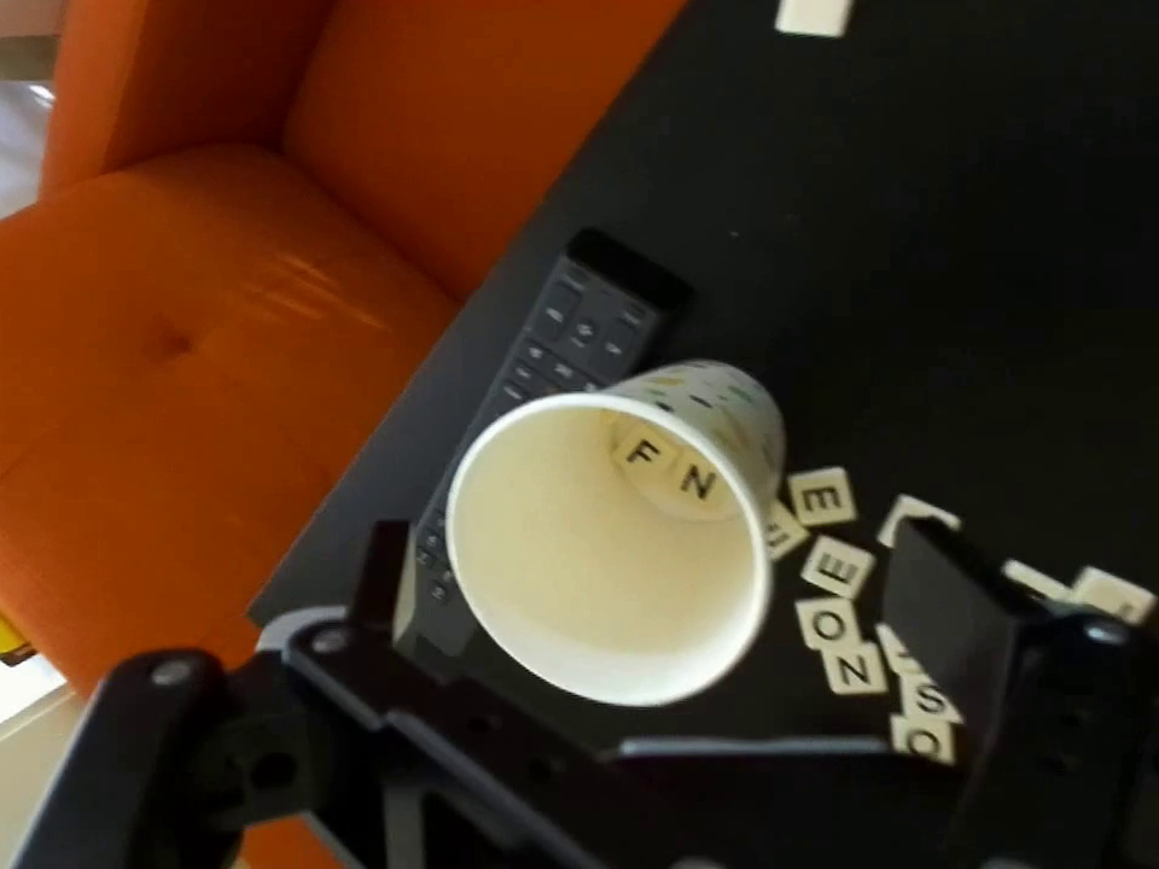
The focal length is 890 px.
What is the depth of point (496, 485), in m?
0.257
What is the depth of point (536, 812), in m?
0.078
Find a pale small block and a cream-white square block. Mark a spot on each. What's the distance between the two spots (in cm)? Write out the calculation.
Pale small block: pixel (819, 487), depth ~ 31.4 cm
Cream-white square block: pixel (851, 662), depth ~ 32.7 cm
Gap across the image ~ 6.7 cm
Depth gap = 32.7 - 31.4 = 1.3 cm
Straight-line distance = sqrt(gap across the image**2 + depth gap**2) = sqrt(6.7**2 + 1.3**2) = 6.8 cm
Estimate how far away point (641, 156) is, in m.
0.309
